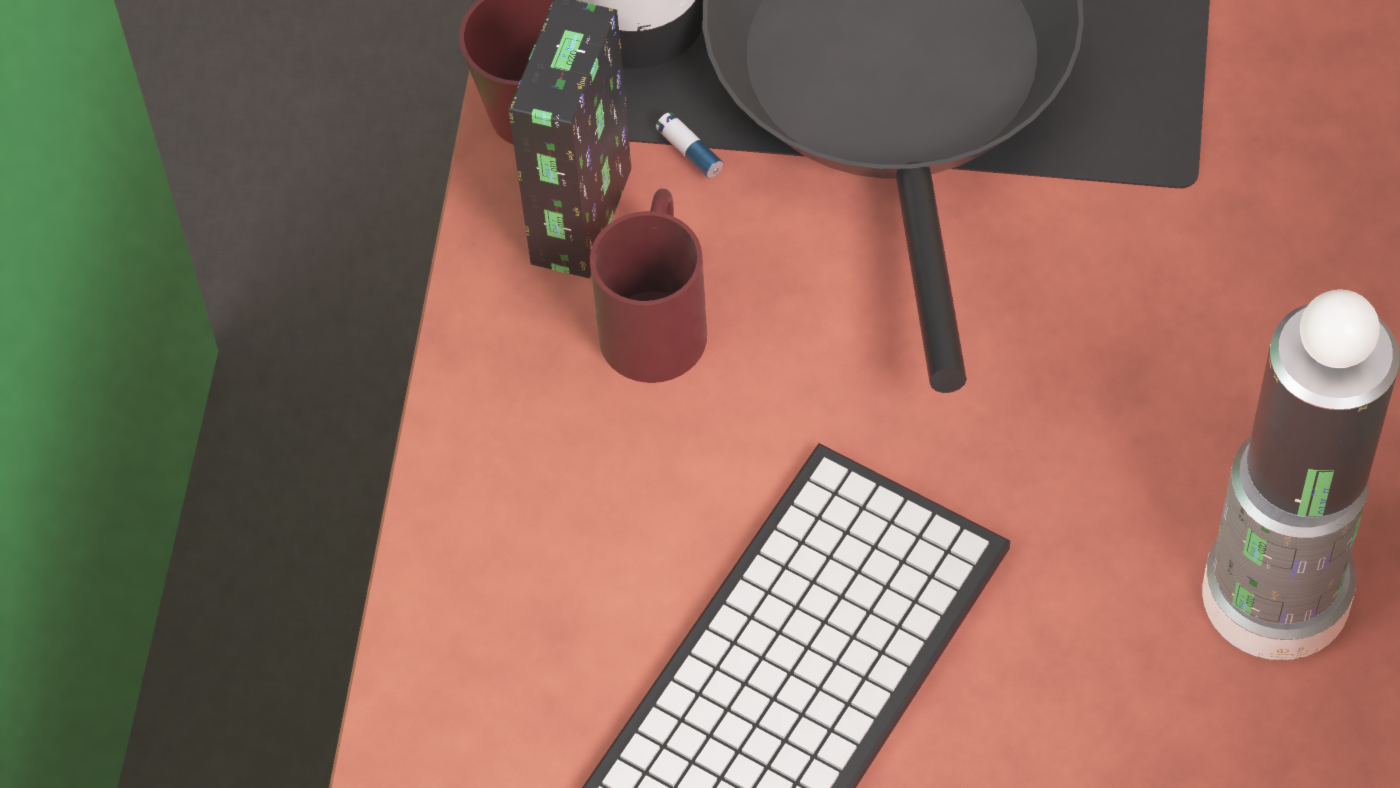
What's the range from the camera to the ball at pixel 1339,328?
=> 1.69 m
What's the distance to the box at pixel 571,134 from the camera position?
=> 1.96 m
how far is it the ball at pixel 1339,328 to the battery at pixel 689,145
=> 0.55 m
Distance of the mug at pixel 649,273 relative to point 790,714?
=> 0.31 m
